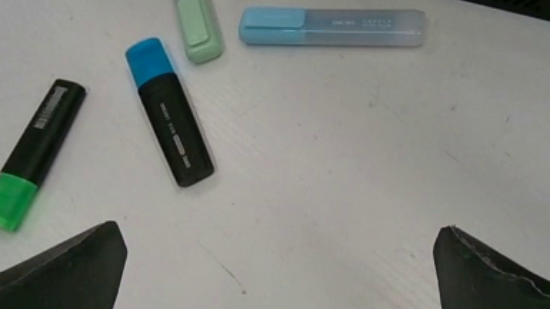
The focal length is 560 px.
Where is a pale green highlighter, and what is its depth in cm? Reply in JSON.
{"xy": [202, 32], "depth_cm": 36.0}
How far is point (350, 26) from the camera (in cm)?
34.3
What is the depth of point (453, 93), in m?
0.328
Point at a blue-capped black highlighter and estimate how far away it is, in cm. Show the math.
Location: (166, 105)
Opposite edges: (150, 120), (188, 104)
Size in the image = sqrt((188 - 150)^2 + (120 - 104)^2) = 41 px
Real size: about 2.6 cm
Depth = focal length * real size / size in the image = 560 * 2.6 / 41 = 35.5 cm
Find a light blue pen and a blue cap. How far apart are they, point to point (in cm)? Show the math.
Light blue pen: at (265, 25), depth: about 35.3 cm
Blue cap: at (147, 57), depth: about 36.1 cm
Difference in the image plane: about 7.8 cm
Depth difference = 36.1 - 35.3 = 0.8 cm
Distance = sqrt(difference in the image plane^2 + depth difference^2) = sqrt(7.8^2 + 0.8^2) = 7.8 cm
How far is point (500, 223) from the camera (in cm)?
29.5
